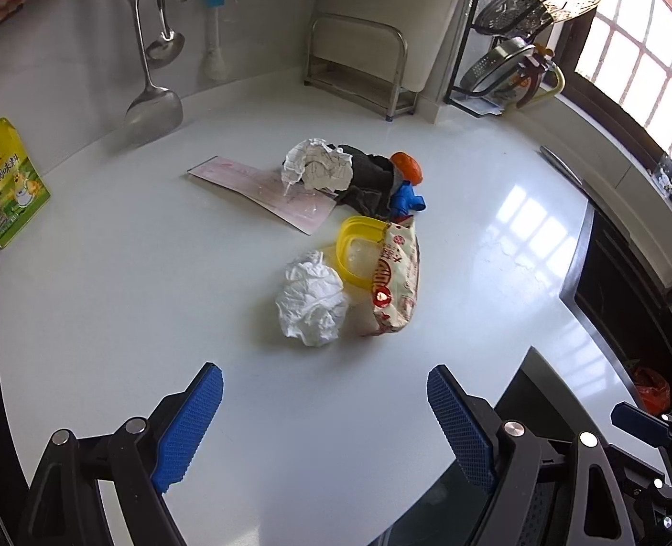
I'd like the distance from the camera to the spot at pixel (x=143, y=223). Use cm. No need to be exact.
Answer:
about 27 centimeters
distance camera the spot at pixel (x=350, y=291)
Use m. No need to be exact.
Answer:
about 0.25 meters
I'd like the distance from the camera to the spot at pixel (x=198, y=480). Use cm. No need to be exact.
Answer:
about 15 centimeters
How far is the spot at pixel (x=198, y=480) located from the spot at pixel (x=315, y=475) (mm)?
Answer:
about 84 millimeters
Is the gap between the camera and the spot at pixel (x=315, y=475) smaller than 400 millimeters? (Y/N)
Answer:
Y
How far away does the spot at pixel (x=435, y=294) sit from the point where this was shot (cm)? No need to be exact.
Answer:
about 26 centimeters
